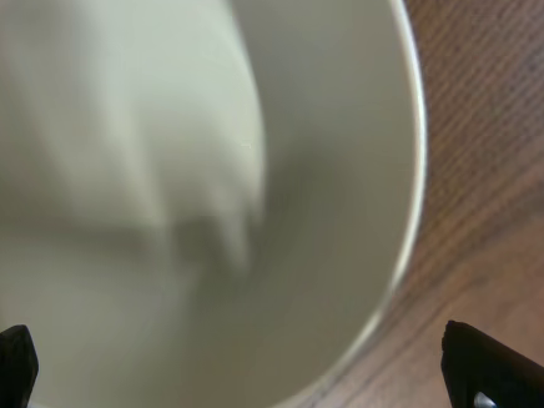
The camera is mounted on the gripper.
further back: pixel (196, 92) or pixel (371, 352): Pixel (371, 352)
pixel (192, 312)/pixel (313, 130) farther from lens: Pixel (192, 312)
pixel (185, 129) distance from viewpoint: 5.7 in
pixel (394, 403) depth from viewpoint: 7.1 in
